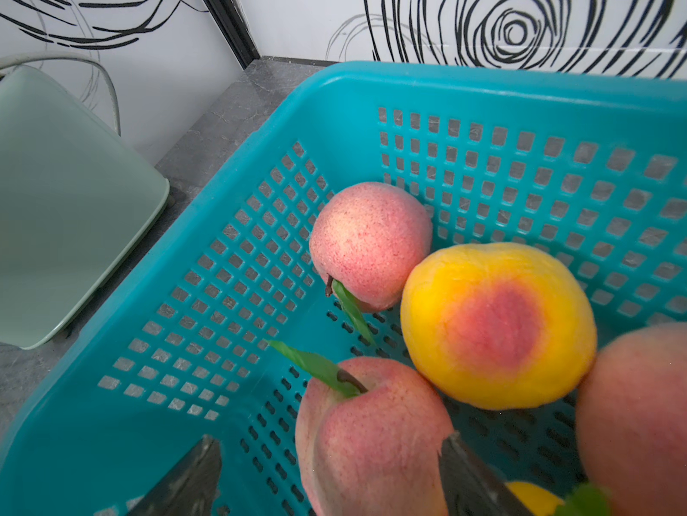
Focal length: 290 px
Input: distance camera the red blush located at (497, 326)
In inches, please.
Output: 4.4 in.
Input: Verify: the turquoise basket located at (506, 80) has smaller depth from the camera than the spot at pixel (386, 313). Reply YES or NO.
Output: YES.
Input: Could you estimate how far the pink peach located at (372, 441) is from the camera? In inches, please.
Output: 4.3 in.
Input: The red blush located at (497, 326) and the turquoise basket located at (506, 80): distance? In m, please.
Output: 0.093 m.
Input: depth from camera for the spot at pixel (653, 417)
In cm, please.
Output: 9.0 cm.
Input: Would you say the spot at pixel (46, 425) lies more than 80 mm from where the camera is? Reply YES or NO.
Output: YES.
